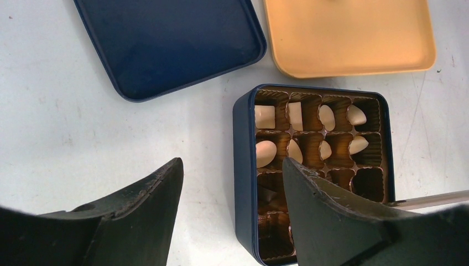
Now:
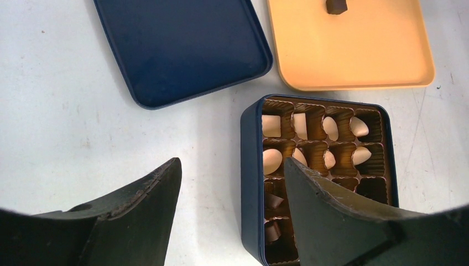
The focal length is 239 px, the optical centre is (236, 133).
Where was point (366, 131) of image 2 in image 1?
[364, 120]
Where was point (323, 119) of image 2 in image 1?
[319, 108]
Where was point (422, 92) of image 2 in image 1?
[421, 76]
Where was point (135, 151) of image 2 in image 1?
[121, 147]
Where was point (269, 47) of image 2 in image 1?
[262, 31]
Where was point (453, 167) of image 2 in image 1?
[450, 153]
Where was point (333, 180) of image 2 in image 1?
[329, 173]
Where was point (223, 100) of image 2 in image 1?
[214, 89]
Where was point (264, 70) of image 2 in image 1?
[257, 56]
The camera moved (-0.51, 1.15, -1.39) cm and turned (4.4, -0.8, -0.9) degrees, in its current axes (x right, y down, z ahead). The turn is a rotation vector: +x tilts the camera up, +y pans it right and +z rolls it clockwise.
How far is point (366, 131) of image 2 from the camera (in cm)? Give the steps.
Same point in image 1: (364, 120)
Lens distortion: small
Without the rotation = (364, 120) rotated by (-4.4, 0.8, 0.9) degrees = (368, 140)
Shift in y = 140 − 131 = 9 px, too small to triangulate
Depth by eye ≈ 31.8 cm
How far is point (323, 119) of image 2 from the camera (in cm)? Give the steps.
Same point in image 1: (319, 108)
Lens distortion: small
Without the rotation = (319, 108) rotated by (-4.4, 0.8, 0.9) degrees = (323, 128)
Shift in y = 128 − 119 = 9 px, too small to triangulate
Depth by eye ≈ 30.7 cm
